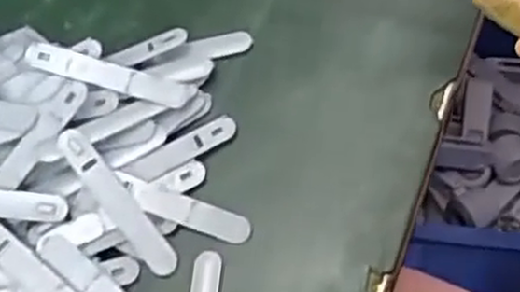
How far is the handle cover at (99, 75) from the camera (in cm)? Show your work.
Edge pixels: (25, 51), (189, 98)
Actual span ~ 9.9 cm
Span in the image = sqrt((189 - 25)**2 + (98 - 51)**2) = 171 px
Focal length ~ 740 px
Depth = focal length * actual span / span in the image = 740 * 9.9 / 171 = 42.8 cm
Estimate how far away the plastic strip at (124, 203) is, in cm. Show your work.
Edge pixels: (61, 134), (170, 274)
Actual span ~ 9.4 cm
Span in the image = sqrt((170 - 61)**2 + (274 - 134)**2) = 177 px
Depth = focal length * actual span / span in the image = 740 * 9.4 / 177 = 39.3 cm
